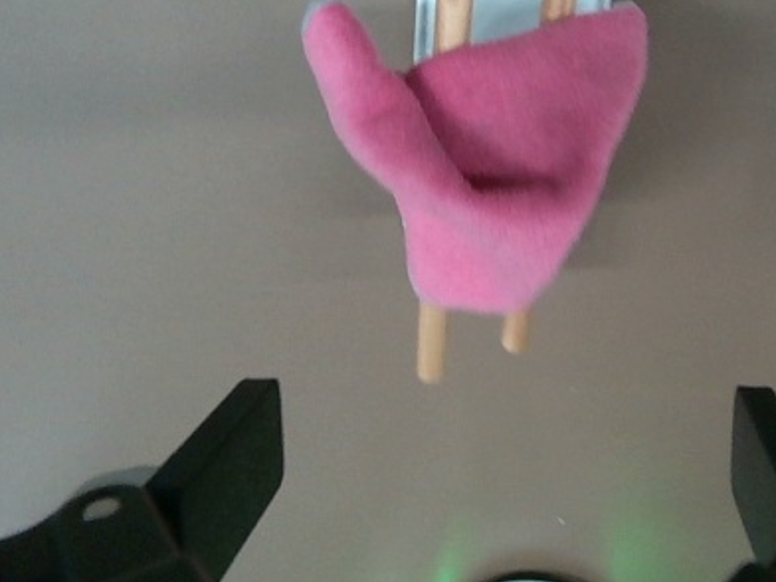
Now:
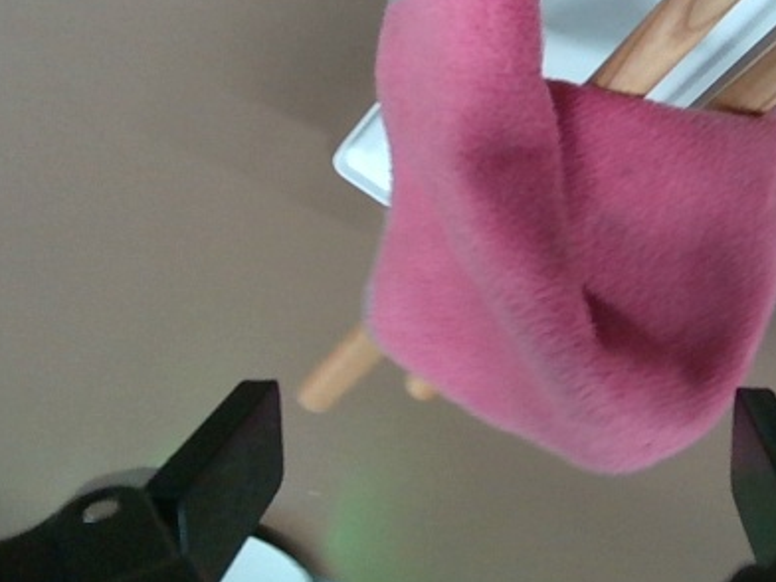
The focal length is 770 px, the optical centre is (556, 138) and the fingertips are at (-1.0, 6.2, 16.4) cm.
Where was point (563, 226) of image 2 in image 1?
[430, 139]
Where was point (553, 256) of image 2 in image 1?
[423, 156]
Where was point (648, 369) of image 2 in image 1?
[517, 192]
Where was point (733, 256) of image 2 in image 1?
[566, 106]
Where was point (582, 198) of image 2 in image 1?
[453, 123]
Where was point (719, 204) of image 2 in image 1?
[541, 81]
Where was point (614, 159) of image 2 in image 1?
[458, 89]
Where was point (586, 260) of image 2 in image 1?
[474, 156]
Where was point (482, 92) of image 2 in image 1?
[345, 88]
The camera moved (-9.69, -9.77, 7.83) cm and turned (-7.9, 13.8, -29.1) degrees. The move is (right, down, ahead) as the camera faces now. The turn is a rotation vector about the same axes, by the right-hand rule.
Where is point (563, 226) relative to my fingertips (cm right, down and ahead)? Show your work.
Same point in image 1: (430, 139)
Lens distortion: small
Without the rotation = (430, 139) rotated by (7.9, -13.8, 29.1) degrees = (277, -83)
Disparity in y = -83 - 226 = -309 px
Pixels from centre = -83 - 138 = -221 px
Depth = (focal length * move down - pixels from centre * move ahead) / disparity = (770 * (-9.77) - (-221) * 7.83) / (-309) = (-7522.9 - (-1730.43)) / (-309) = -5792.47 / (-309) = 18.7 cm
Right of the camera = (x - centre x) * depth / focal length = (563 - 556) * 18.7 / 770 = 0.2 cm
Down from the camera = (y - centre y) * depth / focal length = (226 - 138) * 18.7 / 770 = 2.1 cm
From the fingertips = (right, down, depth) - fingertips = (0.2, 2.1, 18.7) - (-1.0, 6.2, 16.4) = (1.2, -4.1, 2.3) cm
Between the fingers? no
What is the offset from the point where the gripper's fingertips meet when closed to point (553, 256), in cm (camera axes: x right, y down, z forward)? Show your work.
Same point in image 1: (423, 156)
Lens distortion: small
Without the rotation = (423, 156) rotated by (7.9, -13.8, 29.1) degrees = (262, -71)
Disparity in y = -71 - 256 = -327 px
Pixels from centre = -71 - 138 = -209 px
Depth = (focal length * move down - pixels from centre * move ahead) / disparity = (770 * (-9.77) - (-209) * 7.83) / (-327) = (-7522.9 - (-1636.47)) / (-327) = -5886.43 / (-327) = 18.0 cm
Right of the camera = (x - centre x) * depth / focal length = (553 - 556) * 18.0 / 770 = -0.1 cm
Down from the camera = (y - centre y) * depth / focal length = (256 - 138) * 18.0 / 770 = 2.8 cm
From the fingertips = (right, down, depth) - fingertips = (-0.1, 2.8, 18.0) - (-1.0, 6.2, 16.4) = (0.9, -3.4, 1.6) cm
Between the fingers? no
